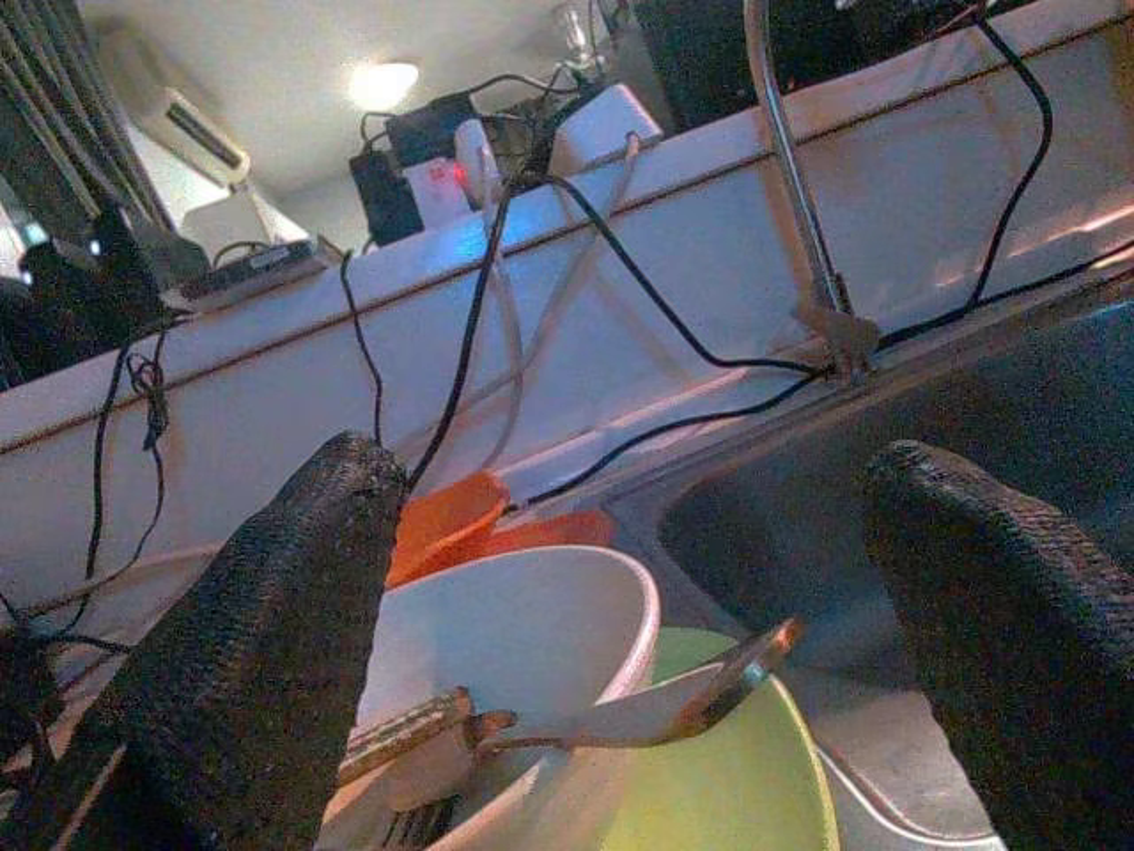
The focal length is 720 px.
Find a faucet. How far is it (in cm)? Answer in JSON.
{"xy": [853, 337], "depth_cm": 53.5}
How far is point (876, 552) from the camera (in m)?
0.097
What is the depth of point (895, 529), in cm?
9.0
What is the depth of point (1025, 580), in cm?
6.7
